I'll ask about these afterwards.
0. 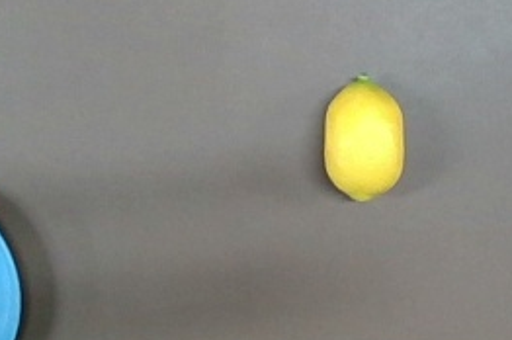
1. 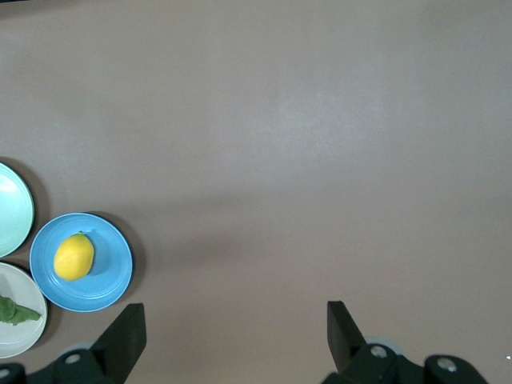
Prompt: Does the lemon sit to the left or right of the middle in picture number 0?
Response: right

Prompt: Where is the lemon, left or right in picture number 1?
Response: left

